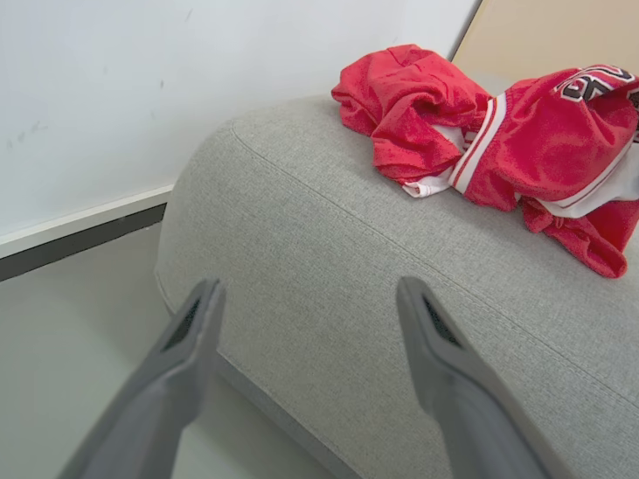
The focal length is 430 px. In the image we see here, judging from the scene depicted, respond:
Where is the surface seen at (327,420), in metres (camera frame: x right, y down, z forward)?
(0.008, 0.175, 0.402)

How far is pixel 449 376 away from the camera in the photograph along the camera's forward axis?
0.075m

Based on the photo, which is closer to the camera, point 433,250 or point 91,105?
point 433,250

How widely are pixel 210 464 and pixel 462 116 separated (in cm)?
44.9

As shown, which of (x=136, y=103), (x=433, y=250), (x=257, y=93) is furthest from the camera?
(x=257, y=93)

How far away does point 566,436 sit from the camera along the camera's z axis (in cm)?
30.3

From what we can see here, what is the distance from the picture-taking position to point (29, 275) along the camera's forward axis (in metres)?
0.576

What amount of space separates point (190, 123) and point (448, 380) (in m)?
0.701

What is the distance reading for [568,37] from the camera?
1388mm

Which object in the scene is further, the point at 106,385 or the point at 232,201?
the point at 106,385

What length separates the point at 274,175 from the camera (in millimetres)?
384

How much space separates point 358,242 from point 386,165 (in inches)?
2.85

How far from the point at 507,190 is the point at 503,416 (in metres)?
0.331

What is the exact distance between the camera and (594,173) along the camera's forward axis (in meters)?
0.332

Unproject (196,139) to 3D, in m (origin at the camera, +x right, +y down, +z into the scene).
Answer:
(-0.213, -0.173, 0.731)

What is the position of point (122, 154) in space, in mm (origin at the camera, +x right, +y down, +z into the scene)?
(-289, -125, 615)

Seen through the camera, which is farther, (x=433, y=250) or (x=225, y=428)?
(x=225, y=428)

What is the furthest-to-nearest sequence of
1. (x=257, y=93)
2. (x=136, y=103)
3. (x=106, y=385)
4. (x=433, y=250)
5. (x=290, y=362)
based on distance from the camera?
(x=257, y=93), (x=136, y=103), (x=106, y=385), (x=290, y=362), (x=433, y=250)

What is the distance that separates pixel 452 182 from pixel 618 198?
130 millimetres

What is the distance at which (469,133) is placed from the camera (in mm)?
390

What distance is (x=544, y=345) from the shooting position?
31.7 cm

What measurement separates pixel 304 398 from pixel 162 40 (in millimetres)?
488

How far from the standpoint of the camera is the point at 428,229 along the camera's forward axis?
35.9cm
